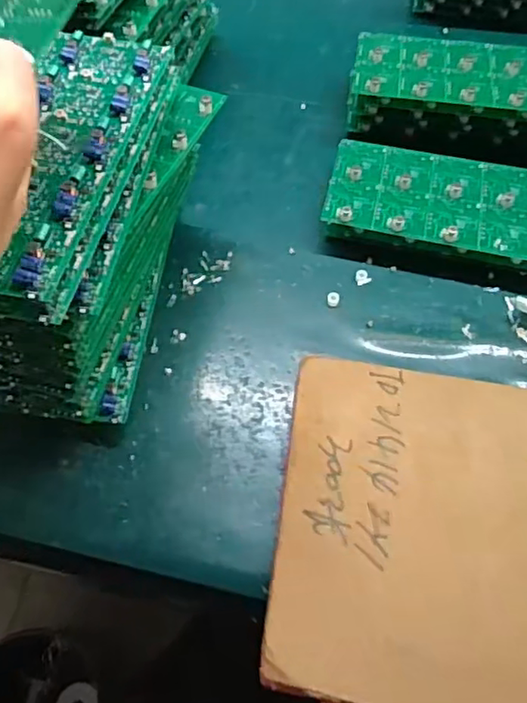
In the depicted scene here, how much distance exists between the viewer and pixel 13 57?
21.2cm

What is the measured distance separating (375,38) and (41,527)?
56.6 centimetres

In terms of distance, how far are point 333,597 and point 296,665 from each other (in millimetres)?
42

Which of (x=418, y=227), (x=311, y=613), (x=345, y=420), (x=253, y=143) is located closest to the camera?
(x=311, y=613)

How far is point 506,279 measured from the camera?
534 mm

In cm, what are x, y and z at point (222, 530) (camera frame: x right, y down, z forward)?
(-2.8, 11.7, 44.2)

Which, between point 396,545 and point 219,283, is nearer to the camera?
point 396,545

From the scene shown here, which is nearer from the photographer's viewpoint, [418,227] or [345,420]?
[345,420]

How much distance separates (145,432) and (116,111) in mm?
237

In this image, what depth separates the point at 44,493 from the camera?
1.496 ft

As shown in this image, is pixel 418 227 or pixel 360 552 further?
pixel 418 227

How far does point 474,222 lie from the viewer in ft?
1.717

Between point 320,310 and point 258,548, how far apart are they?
0.639ft

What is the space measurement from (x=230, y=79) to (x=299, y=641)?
1.896 ft

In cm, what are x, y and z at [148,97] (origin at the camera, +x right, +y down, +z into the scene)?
(-7.5, -16.6, 36.6)

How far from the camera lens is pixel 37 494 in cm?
45.7

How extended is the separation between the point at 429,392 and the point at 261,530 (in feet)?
0.516

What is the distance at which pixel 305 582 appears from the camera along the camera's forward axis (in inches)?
15.96

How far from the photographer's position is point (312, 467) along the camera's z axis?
43.8 centimetres

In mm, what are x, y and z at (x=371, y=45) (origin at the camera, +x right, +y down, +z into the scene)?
(118, -336, 610)

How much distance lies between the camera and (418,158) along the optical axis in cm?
56.6

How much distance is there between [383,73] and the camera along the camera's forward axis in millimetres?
583

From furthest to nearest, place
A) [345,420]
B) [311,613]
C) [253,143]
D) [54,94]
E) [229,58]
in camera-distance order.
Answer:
[229,58] > [253,143] > [345,420] > [311,613] > [54,94]
